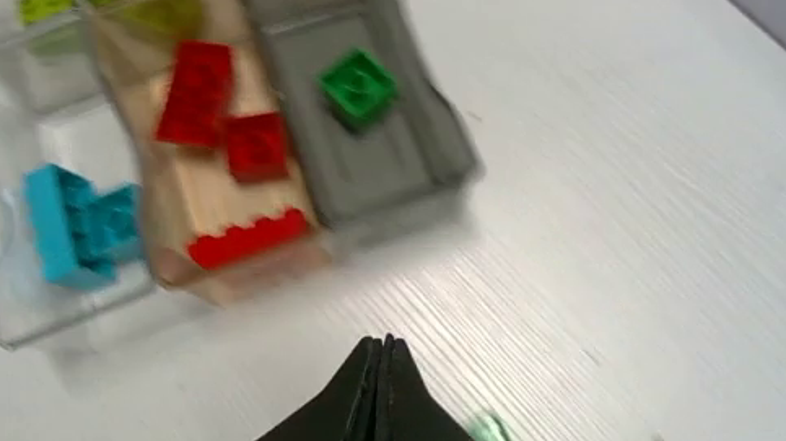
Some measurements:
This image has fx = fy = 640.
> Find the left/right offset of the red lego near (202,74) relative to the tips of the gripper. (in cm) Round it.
Left 11 centimeters.
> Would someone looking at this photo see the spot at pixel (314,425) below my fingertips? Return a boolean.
True.
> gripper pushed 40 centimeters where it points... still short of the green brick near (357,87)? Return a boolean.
False
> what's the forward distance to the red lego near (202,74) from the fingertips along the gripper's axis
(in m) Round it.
0.24 meters.
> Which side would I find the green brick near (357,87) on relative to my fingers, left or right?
Left.
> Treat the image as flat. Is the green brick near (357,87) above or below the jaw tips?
Above.
